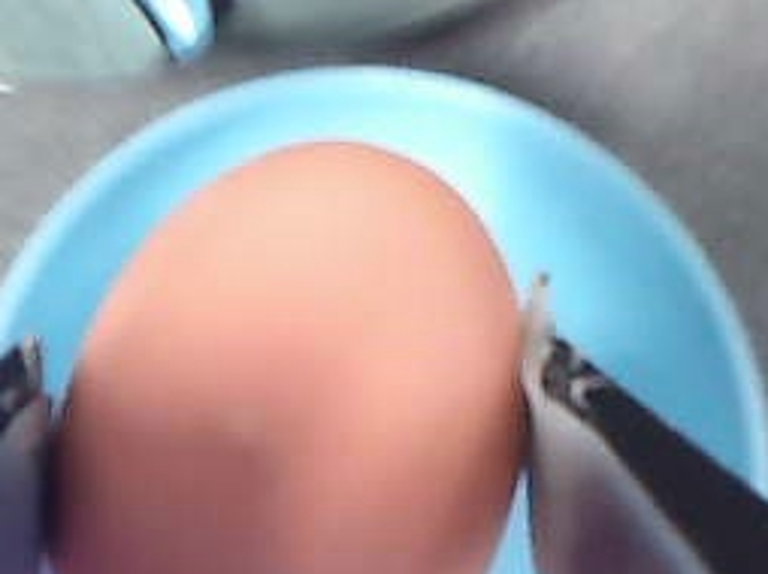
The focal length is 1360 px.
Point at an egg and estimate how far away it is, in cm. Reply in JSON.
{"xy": [288, 427], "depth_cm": 11.2}
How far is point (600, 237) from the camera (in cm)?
22.1
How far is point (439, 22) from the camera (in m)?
0.271
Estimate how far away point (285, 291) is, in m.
0.118
